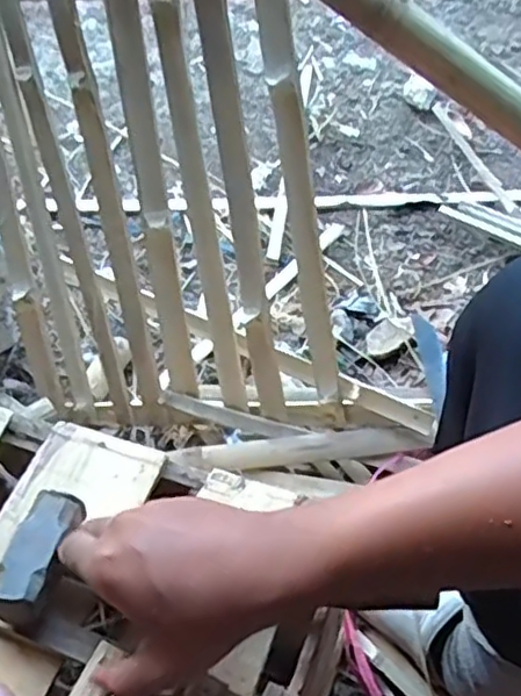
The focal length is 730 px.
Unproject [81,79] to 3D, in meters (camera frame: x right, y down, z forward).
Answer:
(-0.175, -0.263, 0.745)

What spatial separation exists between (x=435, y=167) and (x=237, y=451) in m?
0.655

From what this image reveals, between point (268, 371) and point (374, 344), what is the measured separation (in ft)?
0.759

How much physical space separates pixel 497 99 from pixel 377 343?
390mm

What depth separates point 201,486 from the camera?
53.1 cm

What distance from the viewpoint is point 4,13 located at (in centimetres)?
74.1

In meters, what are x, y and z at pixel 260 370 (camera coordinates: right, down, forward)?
(0.001, 0.026, 0.857)

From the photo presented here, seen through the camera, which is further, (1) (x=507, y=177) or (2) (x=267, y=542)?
(1) (x=507, y=177)

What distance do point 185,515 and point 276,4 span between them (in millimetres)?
467

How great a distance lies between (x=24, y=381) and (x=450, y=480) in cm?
75.3

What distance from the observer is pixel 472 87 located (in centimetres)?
71.9

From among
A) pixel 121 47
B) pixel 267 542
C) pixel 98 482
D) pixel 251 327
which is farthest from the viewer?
pixel 251 327

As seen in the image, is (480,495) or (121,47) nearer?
(480,495)

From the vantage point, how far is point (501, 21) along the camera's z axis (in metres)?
1.499

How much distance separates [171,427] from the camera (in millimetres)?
923

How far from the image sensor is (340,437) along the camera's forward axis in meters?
0.865

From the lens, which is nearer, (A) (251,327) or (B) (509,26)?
(A) (251,327)

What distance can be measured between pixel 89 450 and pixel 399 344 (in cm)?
57.7

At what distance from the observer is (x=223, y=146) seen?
2.456ft

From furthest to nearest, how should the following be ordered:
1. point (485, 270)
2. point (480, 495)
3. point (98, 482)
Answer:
point (485, 270), point (98, 482), point (480, 495)

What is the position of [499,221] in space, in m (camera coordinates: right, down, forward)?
(0.371, -0.195, 1.124)

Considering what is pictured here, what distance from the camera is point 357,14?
2.215 ft

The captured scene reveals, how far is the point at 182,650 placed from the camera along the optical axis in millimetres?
375
